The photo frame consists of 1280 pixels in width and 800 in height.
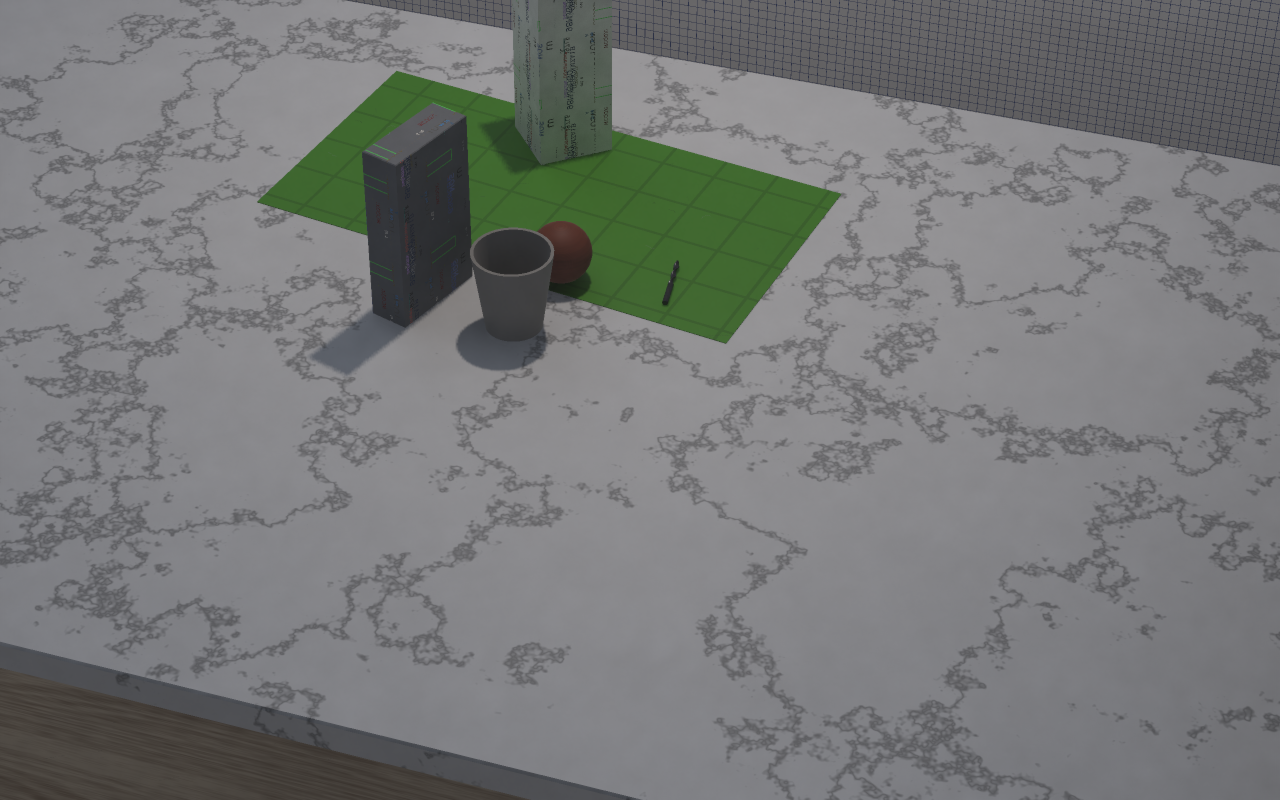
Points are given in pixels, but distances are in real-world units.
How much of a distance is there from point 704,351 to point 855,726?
18.54 inches

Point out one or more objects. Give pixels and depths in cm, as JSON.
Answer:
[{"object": "box", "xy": [418, 213], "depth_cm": 237.3}]

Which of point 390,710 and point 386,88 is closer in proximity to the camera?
point 390,710

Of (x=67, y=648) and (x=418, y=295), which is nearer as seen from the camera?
(x=67, y=648)

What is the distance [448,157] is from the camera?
7.807ft

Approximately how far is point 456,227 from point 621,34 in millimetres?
640

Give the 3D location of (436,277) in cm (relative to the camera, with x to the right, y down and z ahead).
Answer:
(-18.2, -10.9, 243.6)

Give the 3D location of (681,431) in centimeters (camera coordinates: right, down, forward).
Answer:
(3.5, 2.7, 231.5)

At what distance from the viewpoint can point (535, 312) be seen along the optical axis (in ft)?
7.859

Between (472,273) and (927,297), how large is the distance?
41.4 cm

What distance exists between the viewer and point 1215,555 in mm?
2196

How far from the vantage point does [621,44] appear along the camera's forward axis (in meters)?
3.013

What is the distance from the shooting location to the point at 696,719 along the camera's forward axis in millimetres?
2048

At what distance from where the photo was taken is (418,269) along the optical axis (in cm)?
240.7

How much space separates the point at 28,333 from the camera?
95.10 inches

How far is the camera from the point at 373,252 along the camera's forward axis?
2.395m

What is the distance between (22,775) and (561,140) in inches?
38.68

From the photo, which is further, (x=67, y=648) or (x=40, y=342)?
(x=40, y=342)
